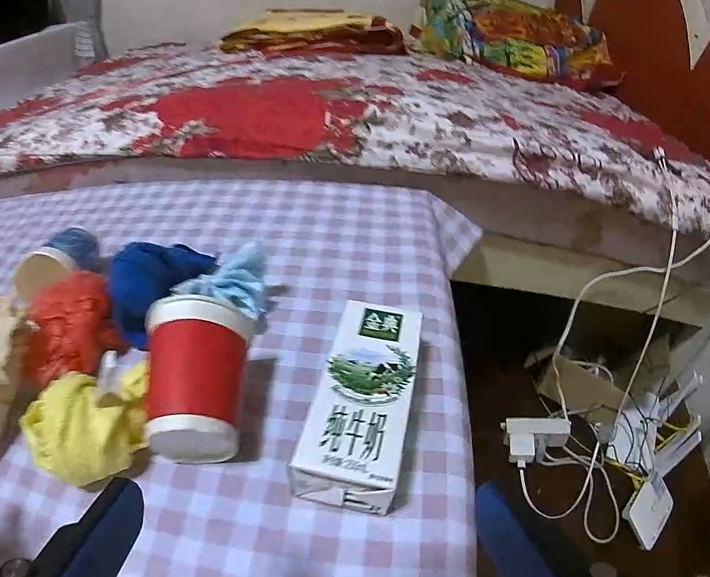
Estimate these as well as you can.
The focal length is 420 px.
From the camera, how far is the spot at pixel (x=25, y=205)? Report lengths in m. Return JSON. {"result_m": 0.482}
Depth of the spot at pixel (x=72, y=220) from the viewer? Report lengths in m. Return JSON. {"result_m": 0.442}
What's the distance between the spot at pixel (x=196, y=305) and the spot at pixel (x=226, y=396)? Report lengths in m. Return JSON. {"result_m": 0.056}
